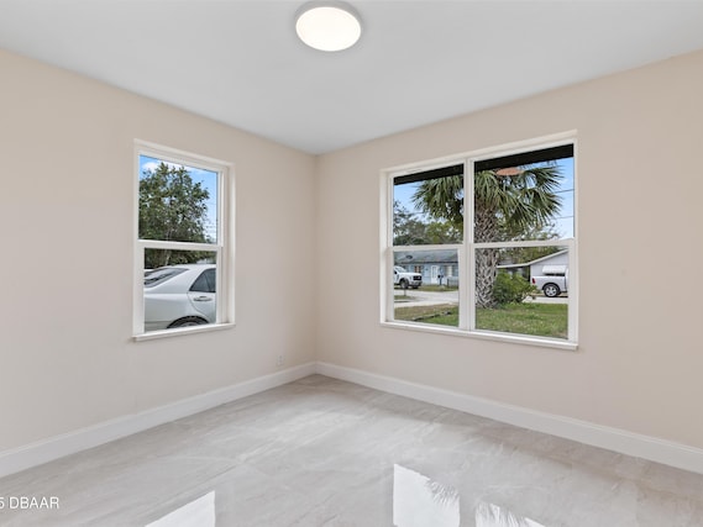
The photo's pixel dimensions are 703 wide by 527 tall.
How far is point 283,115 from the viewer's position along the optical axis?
333cm

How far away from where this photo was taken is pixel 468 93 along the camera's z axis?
2.90 metres

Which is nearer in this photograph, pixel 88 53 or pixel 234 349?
pixel 88 53

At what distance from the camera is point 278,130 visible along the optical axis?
3.69 m

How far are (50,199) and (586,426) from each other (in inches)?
159

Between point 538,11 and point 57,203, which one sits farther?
point 57,203

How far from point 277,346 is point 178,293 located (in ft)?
3.96

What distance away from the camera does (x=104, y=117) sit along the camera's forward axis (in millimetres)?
2779

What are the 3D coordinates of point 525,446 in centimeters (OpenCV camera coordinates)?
(124, 130, 266)

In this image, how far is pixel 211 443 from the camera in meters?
2.71

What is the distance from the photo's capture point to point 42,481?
223cm

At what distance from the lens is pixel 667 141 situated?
242 cm

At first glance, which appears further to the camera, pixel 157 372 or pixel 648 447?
pixel 157 372

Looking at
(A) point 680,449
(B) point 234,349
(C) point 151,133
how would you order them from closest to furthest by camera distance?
(A) point 680,449
(C) point 151,133
(B) point 234,349

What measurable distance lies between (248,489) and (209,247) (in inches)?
83.8

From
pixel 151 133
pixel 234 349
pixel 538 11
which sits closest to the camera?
pixel 538 11

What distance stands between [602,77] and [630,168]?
0.69 meters

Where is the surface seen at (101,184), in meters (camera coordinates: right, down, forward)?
(-1.83, -0.58, 2.77)

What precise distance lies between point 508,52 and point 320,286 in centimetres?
301

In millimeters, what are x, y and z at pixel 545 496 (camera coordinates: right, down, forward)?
(1081, 1300, 2079)

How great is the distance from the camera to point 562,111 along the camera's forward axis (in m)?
2.83

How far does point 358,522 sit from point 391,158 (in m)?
3.11

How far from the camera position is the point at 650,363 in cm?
247
